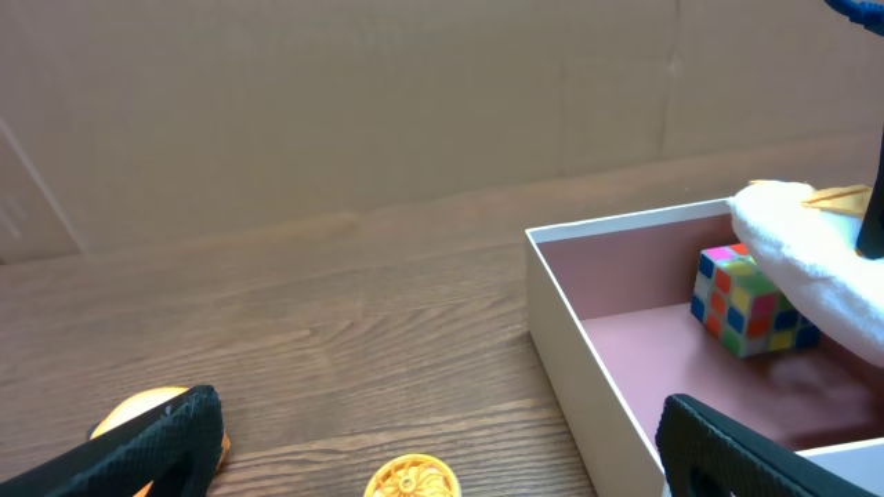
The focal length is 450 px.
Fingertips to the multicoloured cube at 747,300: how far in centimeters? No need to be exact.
28
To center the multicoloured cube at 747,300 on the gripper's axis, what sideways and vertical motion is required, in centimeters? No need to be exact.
right by 20 and down by 8
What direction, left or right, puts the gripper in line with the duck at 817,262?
right
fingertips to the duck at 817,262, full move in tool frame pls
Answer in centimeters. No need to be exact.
right by 17, down by 2 and forward by 11
